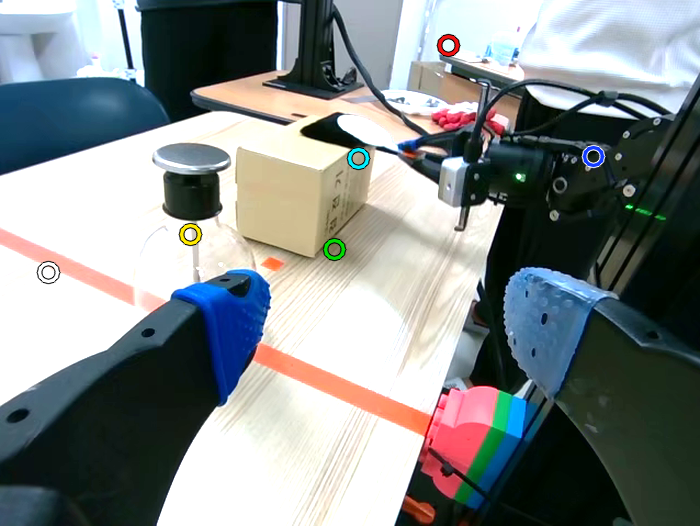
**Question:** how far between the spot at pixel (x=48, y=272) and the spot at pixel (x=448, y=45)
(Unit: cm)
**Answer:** Estimated: 312.3 centimeters.

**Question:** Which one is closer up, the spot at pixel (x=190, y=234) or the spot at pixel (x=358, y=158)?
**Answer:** Looks like the spot at pixel (x=190, y=234).

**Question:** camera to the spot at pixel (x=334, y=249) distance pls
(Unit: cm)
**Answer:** Close to 50.2 centimeters.

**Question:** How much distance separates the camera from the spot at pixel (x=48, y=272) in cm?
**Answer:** It's about 40.5 centimeters away.

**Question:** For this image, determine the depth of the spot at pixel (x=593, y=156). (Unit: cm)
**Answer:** Roughly 38.9 centimeters.

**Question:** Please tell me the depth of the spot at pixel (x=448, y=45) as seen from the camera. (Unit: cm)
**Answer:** It's 296.8 centimeters away.

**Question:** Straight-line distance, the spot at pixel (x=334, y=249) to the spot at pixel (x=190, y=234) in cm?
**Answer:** roughly 22.2 centimeters

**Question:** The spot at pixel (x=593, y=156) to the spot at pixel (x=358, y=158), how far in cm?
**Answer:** Somewhere around 24.8 centimeters.

